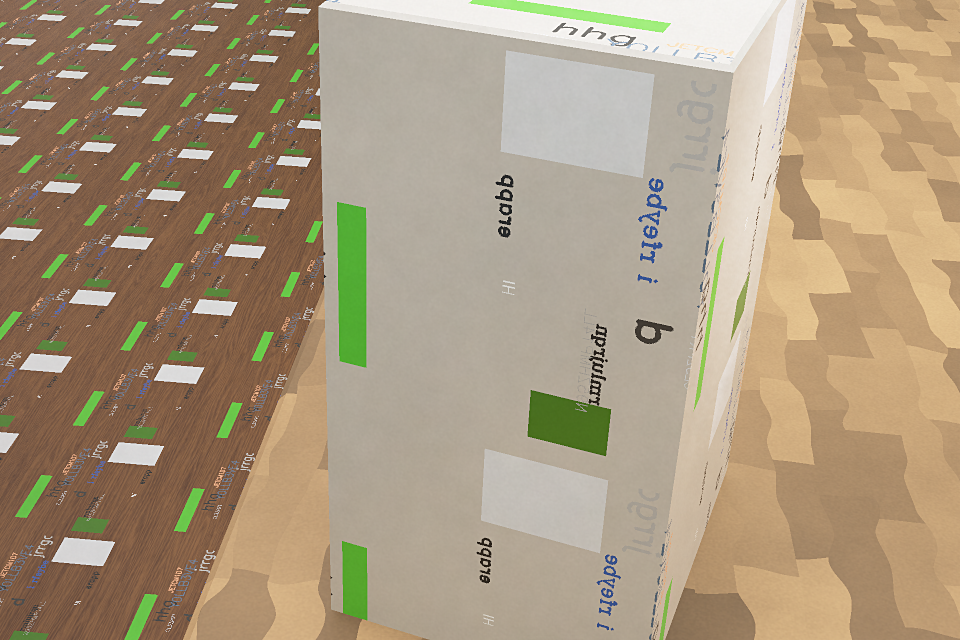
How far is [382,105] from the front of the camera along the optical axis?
19.8 cm

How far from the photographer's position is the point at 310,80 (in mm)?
3270

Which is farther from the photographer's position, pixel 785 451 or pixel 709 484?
pixel 785 451

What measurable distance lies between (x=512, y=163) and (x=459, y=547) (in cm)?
7.7

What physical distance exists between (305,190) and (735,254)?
251.6cm

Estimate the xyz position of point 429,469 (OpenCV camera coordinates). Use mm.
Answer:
(-9, 27, 229)

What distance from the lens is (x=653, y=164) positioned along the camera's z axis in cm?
18.7

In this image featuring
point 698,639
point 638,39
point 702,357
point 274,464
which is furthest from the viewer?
point 274,464

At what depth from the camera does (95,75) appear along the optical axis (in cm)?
323.7

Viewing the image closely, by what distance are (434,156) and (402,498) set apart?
68 mm

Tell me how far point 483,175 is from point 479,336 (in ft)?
0.094

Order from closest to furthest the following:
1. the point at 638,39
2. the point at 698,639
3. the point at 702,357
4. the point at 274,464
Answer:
the point at 638,39 < the point at 702,357 < the point at 698,639 < the point at 274,464

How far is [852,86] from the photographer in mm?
540

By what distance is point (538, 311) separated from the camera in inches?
8.09

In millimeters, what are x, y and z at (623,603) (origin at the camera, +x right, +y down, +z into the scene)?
(25, 50, 227)

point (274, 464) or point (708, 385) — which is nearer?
point (708, 385)

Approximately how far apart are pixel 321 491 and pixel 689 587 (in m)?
0.084

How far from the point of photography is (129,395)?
79.03 inches

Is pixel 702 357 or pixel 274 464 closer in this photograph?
pixel 702 357

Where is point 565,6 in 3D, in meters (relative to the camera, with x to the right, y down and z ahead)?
(0.013, -0.048, 0.197)

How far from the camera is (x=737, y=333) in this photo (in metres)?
0.256

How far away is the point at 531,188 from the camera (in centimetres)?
19.6
